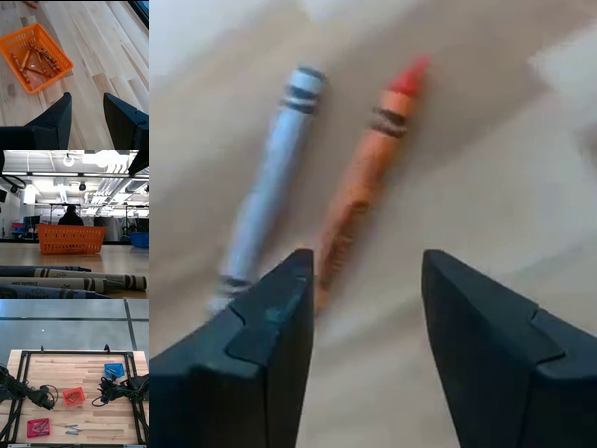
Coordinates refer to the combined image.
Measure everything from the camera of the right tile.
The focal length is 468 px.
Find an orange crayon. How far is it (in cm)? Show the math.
Pixel: (364, 176)
Edge pixels: (345, 171), (382, 189)
Span in pixels = √((382 - 345)² + (189 - 171)²) = 41 px
Real span ≈ 1.2 cm
Depth = focal length · real span / span in pixels = 468 · 1.2 / 41 = 13.7 cm
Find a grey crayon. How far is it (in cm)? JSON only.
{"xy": [269, 176], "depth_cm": 14.3}
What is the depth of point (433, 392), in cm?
13.4
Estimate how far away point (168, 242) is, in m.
0.16
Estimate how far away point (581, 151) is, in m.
0.12
